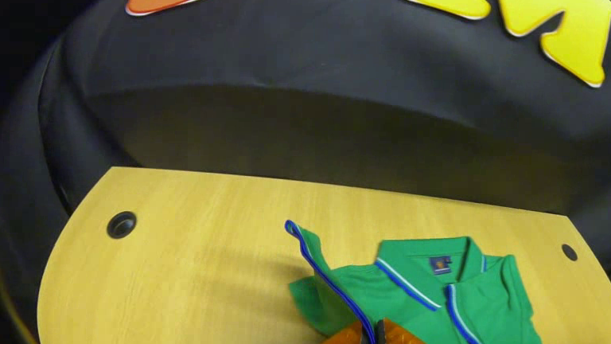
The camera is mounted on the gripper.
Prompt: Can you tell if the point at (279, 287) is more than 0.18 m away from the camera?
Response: Yes

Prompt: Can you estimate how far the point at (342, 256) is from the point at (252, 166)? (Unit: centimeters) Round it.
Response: 20 cm

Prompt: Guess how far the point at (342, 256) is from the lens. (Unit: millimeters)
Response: 278 mm

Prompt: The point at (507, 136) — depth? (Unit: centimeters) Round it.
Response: 29 cm

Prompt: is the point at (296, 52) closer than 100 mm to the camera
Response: No

